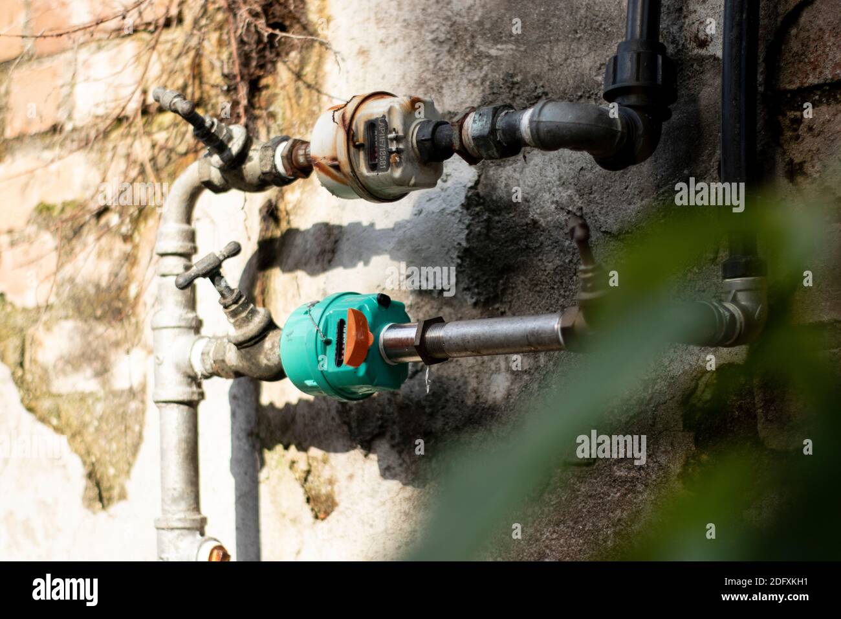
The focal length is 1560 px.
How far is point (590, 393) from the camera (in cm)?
141.0
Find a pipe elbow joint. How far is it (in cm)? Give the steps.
Location: (635, 138)
Endpoints: (612, 170), (655, 109)
Span in the image = sqrt((655 - 612)^2 + (170 - 109)^2) = 75 px
Actual span: about 6.3 cm
Depth = focal length * actual span / span in the image = 1560 * 6.3 / 75 = 131.0 cm
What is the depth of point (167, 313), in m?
1.602
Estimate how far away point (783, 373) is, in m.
1.315
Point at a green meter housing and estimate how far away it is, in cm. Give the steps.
Location: (332, 344)
Endpoints: (280, 356), (409, 321)
Span in the image = sqrt((409 - 280)^2 + (356 - 321)^2) = 134 px
Actual span: about 12.1 cm
Depth = focal length * actual span / span in the image = 1560 * 12.1 / 134 = 140.9 cm
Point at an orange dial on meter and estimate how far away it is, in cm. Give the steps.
Location: (356, 338)
Endpoints: (356, 366), (358, 310)
Span in the image = sqrt((358 - 356)^2 + (366 - 310)^2) = 56 px
Actual span: about 5.0 cm
Depth = focal length * actual span / span in the image = 1560 * 5.0 / 56 = 139.3 cm
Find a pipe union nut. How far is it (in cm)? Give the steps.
Location: (488, 134)
Endpoints: (484, 108), (493, 158)
Span in the image = sqrt((493 - 484)^2 + (158 - 108)^2) = 51 px
Actual span: about 4.4 cm
Depth = focal length * actual span / span in the image = 1560 * 4.4 / 51 = 134.6 cm
